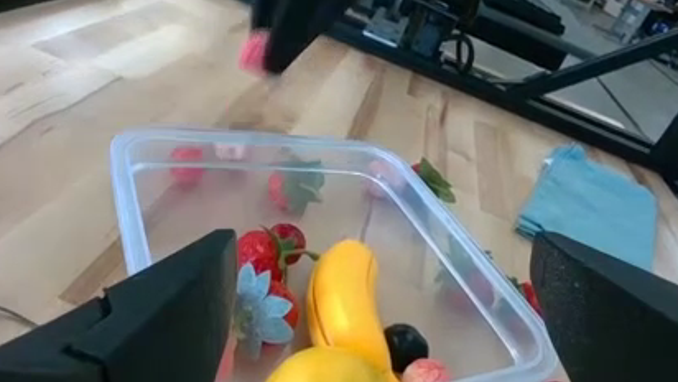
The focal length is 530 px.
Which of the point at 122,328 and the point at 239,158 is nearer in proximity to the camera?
the point at 122,328

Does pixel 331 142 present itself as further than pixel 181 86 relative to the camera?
No

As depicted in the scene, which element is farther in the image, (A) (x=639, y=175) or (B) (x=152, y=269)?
(A) (x=639, y=175)

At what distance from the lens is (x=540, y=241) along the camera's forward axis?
0.11 meters

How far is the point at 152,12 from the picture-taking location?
0.59 m

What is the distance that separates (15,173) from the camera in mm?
321

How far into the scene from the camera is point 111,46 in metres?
0.49

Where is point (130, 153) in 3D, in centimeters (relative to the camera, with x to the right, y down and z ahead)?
(-9.7, -1.7, 24.7)

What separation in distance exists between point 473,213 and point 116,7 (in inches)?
17.06

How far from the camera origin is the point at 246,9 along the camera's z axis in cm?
69.0

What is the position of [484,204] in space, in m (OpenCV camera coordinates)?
(0.129, 0.012, 0.473)

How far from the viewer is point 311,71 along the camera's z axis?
59.4 centimetres

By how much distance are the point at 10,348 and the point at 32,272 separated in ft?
0.79

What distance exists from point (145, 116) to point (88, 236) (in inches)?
5.70

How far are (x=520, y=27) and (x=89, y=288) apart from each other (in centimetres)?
78.3

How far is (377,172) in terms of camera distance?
1.051ft

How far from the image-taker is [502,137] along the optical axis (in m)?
0.61
